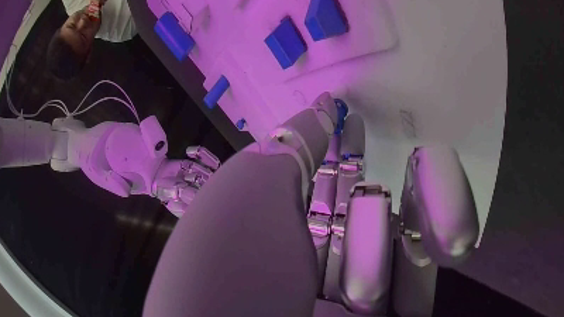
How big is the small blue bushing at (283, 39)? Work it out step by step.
True size ≈ 2.0 cm
Opposite edges: (276, 28), (296, 59)
Size in pixels = sqrt((296 - 276)^2 + (59 - 28)^2) = 37 px
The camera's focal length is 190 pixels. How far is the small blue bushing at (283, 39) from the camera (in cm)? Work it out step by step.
Depth = focal length * true size / size in pixels = 190 * 2.0 / 37 = 10.3 cm
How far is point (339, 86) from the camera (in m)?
0.128
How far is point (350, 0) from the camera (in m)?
0.073
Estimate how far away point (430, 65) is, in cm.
7.2
